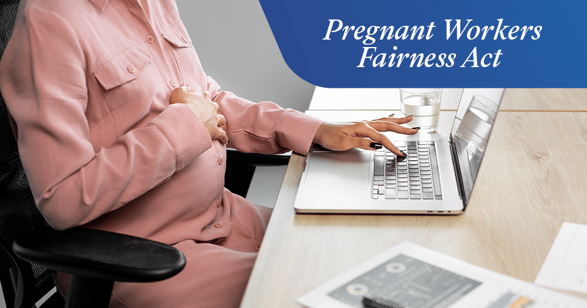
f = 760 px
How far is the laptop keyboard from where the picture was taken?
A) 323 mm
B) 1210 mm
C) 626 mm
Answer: B) 1210 mm
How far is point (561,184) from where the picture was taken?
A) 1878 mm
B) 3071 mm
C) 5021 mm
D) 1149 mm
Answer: D) 1149 mm
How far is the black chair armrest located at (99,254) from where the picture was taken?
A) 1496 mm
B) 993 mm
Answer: B) 993 mm
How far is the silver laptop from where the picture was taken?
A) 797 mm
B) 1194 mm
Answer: B) 1194 mm
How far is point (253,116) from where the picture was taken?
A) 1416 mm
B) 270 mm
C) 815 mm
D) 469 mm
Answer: A) 1416 mm
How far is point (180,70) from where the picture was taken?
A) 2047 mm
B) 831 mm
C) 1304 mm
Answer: C) 1304 mm
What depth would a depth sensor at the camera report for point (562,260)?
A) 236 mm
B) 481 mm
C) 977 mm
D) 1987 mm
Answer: C) 977 mm
